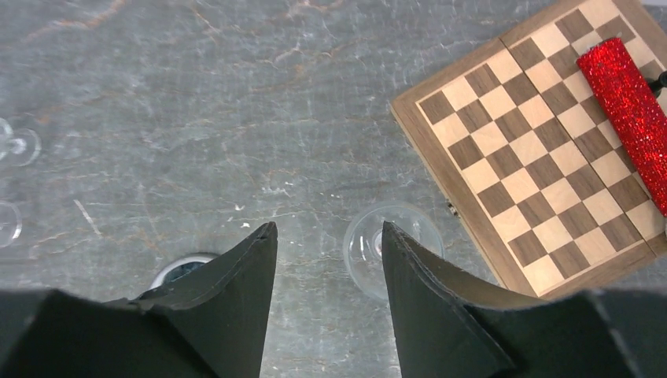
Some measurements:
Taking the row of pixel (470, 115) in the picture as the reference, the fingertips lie below it.
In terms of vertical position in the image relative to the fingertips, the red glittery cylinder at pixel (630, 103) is further up.
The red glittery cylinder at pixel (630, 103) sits 0.366 m from the gripper's fingertips.
